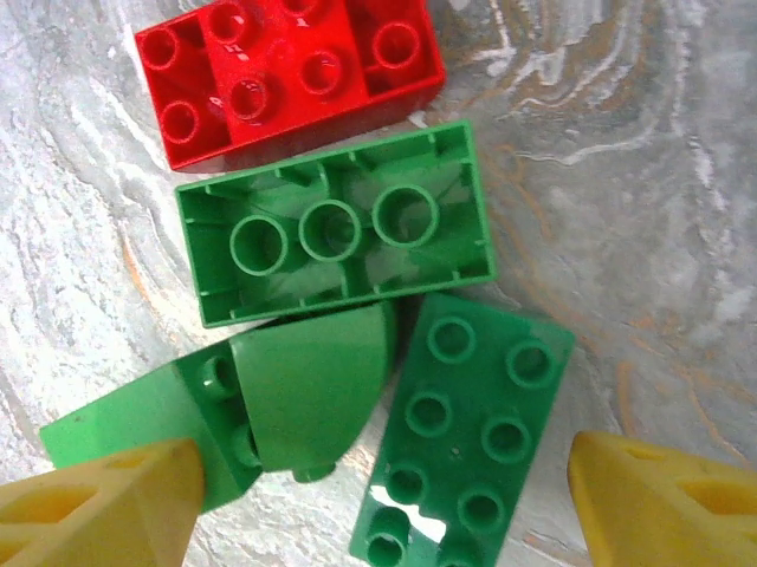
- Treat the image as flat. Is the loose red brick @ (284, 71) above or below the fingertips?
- Above.
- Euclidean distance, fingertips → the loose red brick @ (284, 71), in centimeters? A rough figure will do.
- About 8 centimeters.
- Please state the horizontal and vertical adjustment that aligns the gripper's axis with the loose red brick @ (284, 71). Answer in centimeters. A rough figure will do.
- Left by 2 centimeters and up by 7 centimeters.
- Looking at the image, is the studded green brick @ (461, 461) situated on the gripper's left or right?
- Right.
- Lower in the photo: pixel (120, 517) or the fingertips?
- Pixel (120, 517).
